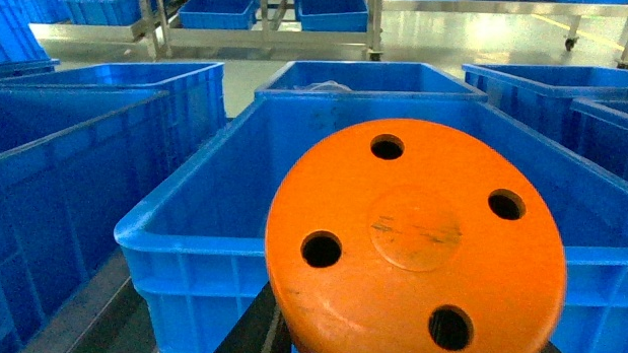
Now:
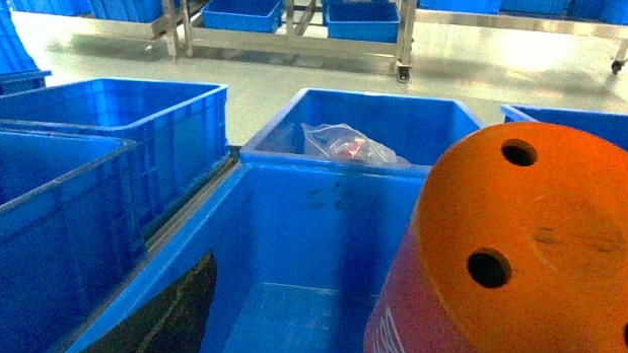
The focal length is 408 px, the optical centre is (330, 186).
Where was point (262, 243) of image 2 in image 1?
[277, 162]
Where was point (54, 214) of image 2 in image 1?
[122, 134]
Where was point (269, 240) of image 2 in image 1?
[283, 159]
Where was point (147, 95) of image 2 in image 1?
[151, 77]
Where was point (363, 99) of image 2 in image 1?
[344, 67]
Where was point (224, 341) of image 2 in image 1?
[258, 227]
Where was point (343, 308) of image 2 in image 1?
hidden
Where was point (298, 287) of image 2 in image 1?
hidden
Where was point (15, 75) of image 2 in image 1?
[31, 63]
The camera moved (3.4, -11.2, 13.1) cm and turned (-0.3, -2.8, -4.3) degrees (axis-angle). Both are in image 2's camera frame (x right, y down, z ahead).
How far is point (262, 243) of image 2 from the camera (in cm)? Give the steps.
In image 1: (277, 162)
Lens distortion: small
With the camera's turn undone = (277, 162) rotated by (0.3, 2.8, 4.3) degrees = (299, 157)
Disparity in y = 157 − 243 = -86 px
Pixels from centre = 157 − 186 = -29 px
Depth = (focal length × move down − pixels from centre × move ahead) ÷ disparity = (408 × (-11.2) − (-29) × 13.1) ÷ (-86) = (-4569.6 − (-379.9)) ÷ (-86) = -4189.7 ÷ (-86) = 48.7 cm
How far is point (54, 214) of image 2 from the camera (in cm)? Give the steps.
In image 1: (122, 134)
Lens distortion: small
With the camera's turn undone = (122, 134) rotated by (0.3, 2.8, 4.3) degrees = (151, 119)
Disparity in x = 151 − 54 = 97 px
Pixels from centre = 151 − 330 = -179 px
Depth = (focal length × move right − pixels from centre × move ahead) ÷ disparity = (408 × 3.4 − (-179) × 13.1) ÷ 97 = (1387.2 − (-2344.9)) ÷ 97 = 3732.1 ÷ 97 = 38.5 cm
